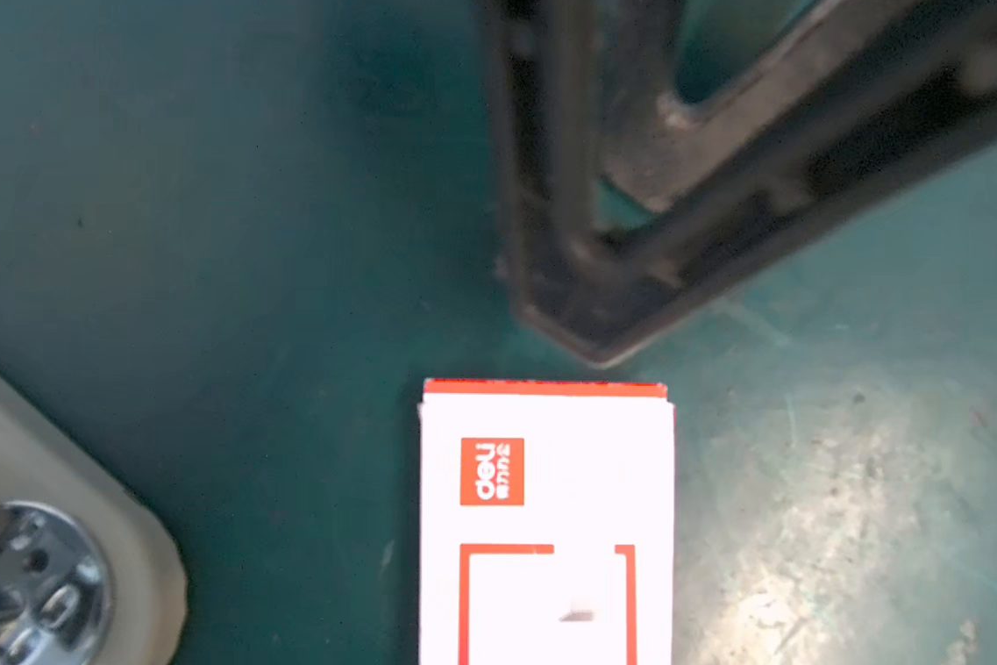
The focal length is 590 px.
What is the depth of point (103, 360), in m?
0.10
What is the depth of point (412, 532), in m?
0.10
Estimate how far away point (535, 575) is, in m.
0.08
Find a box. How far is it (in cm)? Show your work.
Location: (544, 460)
Edges: (420, 634), (670, 634)
Span in the image = 670 - 420 = 250 px
Physical span ≈ 3.6 cm
Depth = focal length × physical span / span in the image = 590 × 3.6 / 250 = 8.5 cm
